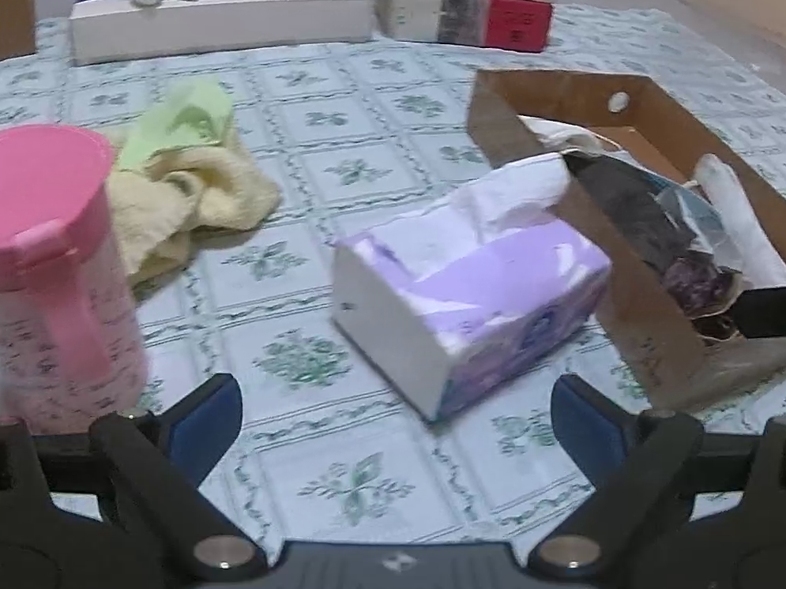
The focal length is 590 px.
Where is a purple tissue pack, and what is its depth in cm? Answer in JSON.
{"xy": [469, 309], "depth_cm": 28.2}
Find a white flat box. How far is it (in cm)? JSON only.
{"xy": [225, 16], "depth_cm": 60.5}
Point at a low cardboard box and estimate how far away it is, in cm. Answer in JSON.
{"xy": [509, 119], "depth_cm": 46.9}
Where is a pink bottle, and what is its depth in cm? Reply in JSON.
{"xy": [43, 278], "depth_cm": 19.7}
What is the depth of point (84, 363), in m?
0.221
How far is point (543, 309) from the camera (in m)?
0.303
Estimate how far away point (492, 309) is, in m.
0.286
